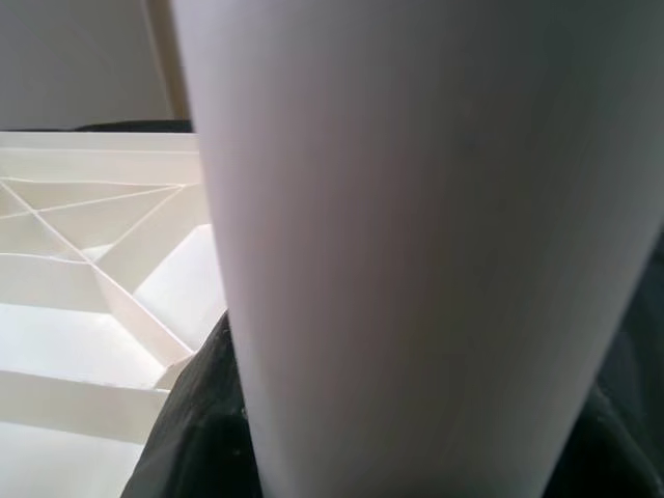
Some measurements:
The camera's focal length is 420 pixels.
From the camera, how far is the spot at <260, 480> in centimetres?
6.6cm
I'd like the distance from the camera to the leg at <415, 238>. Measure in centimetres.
4.7cm
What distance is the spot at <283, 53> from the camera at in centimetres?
4.5cm
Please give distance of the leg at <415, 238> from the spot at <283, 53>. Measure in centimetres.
2.5cm
